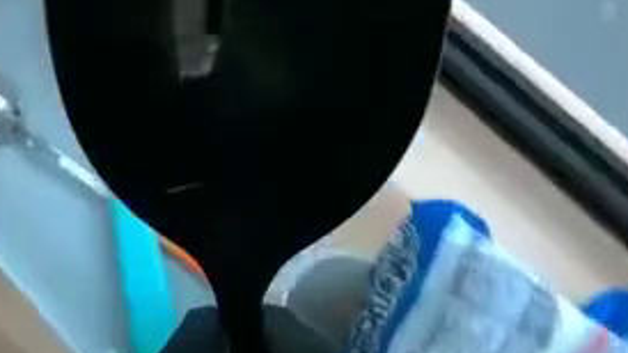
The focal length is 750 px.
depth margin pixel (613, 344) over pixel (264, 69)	14.5 centimeters
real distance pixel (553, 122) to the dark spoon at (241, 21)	30.2 centimeters
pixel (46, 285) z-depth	30.3 centimeters
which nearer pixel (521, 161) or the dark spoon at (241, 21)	The dark spoon at (241, 21)
